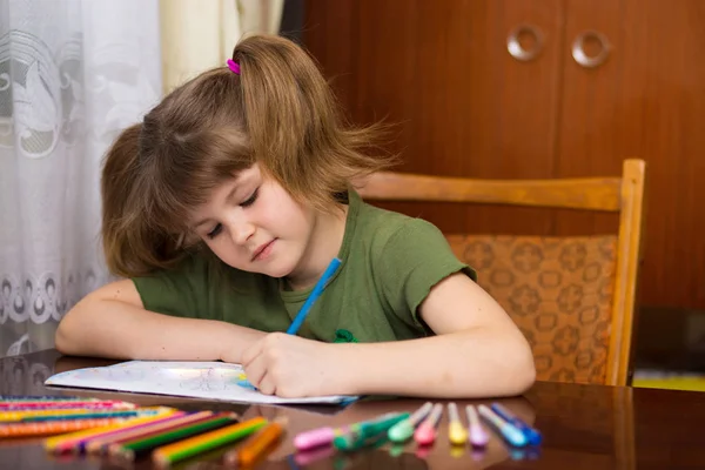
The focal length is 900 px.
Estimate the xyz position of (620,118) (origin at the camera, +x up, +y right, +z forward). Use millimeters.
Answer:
(366, 840, 2824)

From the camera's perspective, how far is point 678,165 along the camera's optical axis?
280cm

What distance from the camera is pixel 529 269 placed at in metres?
1.38

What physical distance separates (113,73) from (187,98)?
1.12ft

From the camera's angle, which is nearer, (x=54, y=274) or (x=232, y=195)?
(x=232, y=195)

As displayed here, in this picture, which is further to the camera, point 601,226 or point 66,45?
point 601,226

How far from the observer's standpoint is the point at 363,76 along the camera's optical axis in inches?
118

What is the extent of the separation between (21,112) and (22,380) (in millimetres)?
497

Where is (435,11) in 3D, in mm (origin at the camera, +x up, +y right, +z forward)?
(728, 269, 2936)

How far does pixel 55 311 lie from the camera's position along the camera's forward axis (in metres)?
1.32

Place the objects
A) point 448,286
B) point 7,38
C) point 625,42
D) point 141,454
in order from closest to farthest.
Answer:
point 141,454
point 448,286
point 7,38
point 625,42

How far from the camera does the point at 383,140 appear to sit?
3.00 metres

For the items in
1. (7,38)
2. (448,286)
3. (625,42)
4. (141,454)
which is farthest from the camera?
(625,42)

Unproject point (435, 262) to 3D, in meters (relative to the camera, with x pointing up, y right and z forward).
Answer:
(-0.03, 0.09, 1.03)

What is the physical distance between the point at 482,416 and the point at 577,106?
2.25 metres

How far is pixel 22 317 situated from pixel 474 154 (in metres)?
1.90

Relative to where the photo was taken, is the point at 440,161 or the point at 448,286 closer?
the point at 448,286

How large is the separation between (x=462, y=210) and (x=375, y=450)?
2.37m

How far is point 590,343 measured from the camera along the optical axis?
1.31 m

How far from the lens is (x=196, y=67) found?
5.33 feet

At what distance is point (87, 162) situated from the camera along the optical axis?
140 cm

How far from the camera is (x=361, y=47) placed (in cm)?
299

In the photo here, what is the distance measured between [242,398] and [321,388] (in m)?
0.07
